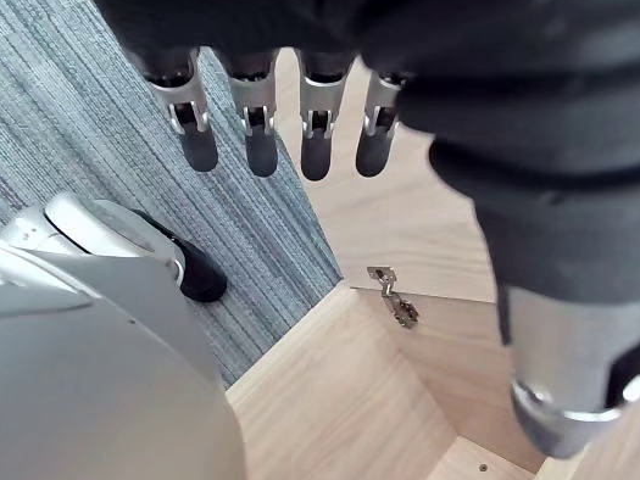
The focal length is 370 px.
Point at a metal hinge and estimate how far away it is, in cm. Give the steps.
Pixel: (401, 307)
Endpoints: (378, 267), (413, 327)
Size in the image = √((413 - 378)² + (327 - 267)²) = 69 px
True size ≈ 10.3 cm
Depth = focal length × true size / size in the image = 370 × 10.3 / 69 = 55.2 cm
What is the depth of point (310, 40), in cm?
6.4
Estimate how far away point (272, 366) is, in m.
0.56
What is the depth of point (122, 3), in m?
0.06
